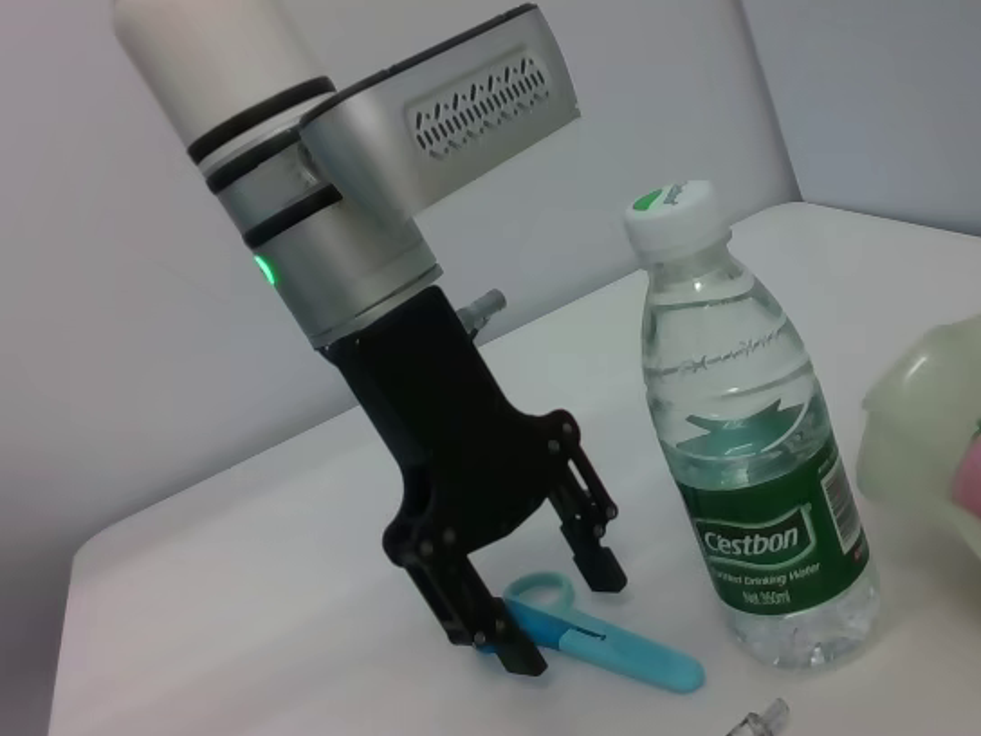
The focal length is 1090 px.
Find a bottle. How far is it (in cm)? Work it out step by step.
Pixel: (740, 414)
Opposite edges: (664, 188), (823, 665)
Apparent size = sqrt((823 - 664)^2 + (665 - 188)^2) = 503 px
Actual size ≈ 17.9 cm
Distance from the camera = focal length * actual size / apparent size = 1090 * 17.9 / 503 = 38.8 cm
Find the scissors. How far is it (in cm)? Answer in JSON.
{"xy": [554, 623], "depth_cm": 46.2}
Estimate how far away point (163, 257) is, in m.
0.75
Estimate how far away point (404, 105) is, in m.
0.32
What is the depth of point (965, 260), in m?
0.67
